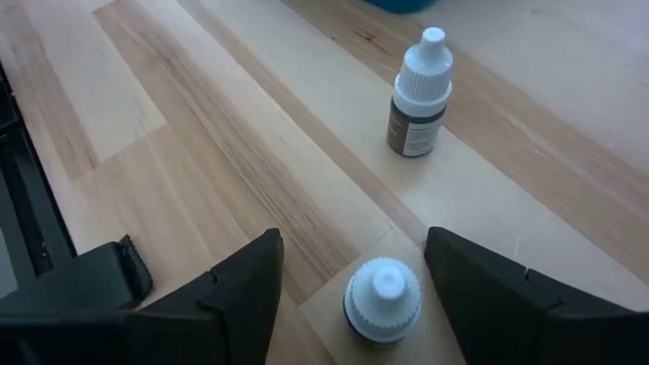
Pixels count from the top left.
- jaw tip to the white-capped bottle at column 382, row 298 distance (m): 0.044
